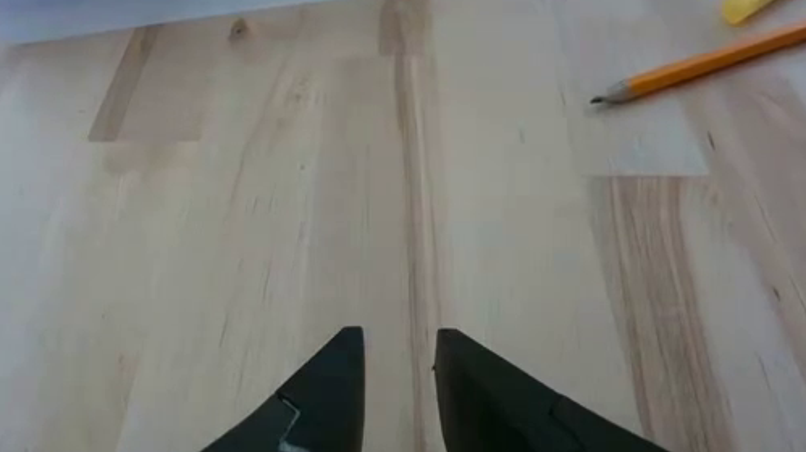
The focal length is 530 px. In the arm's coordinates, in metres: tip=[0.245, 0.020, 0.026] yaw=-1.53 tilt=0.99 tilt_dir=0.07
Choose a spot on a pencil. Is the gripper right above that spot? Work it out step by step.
Pencil: pixel (708, 62)
Going straight down, the gripper lands at: (398, 417)
Offset right in the image ≈ 0.127 m
Offset up in the image ≈ 0.131 m
Image right, in the arm's axes = (cos(yaw), sin(yaw)) = (cos(-1.53), sin(-1.53)) = (0.041, -0.999)
Image up, in the arm's axes = (-sin(yaw), cos(yaw)) = (0.999, 0.041)
Move = offset right × image right + offset up × image up = 0.127 × (0.041, -0.999) + 0.131 × (0.999, 0.041) = (0.136, -0.122) m
Target = tip + move = (0.245, 0.020) + (0.136, -0.122) = (0.381, -0.102) m
Distance to move = √(0.136² + (-0.122)²) = 0.183 m
Lined up (within 0.02 m)? 0.183 ≥ 0.02, so no
